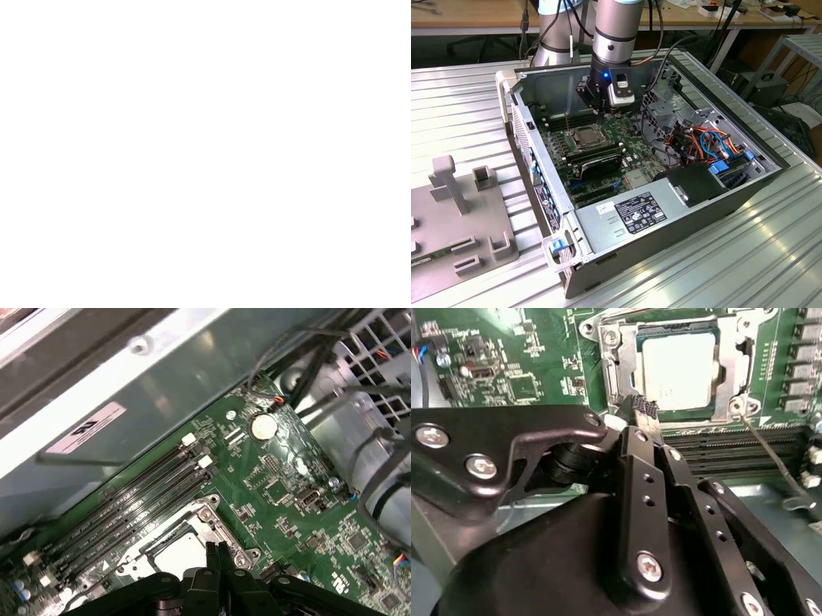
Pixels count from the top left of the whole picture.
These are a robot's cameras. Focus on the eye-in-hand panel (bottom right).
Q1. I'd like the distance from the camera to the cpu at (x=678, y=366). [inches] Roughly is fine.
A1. I'd say 7 in.

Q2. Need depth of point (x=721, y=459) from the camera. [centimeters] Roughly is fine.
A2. I'd say 22 cm.

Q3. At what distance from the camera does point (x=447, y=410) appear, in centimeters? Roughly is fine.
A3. About 8 cm.

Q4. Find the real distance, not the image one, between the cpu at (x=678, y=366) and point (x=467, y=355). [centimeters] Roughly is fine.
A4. I'd say 12 cm.

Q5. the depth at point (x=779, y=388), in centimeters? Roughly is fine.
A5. Depth: 19 cm.

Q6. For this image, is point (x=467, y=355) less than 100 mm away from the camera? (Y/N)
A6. N

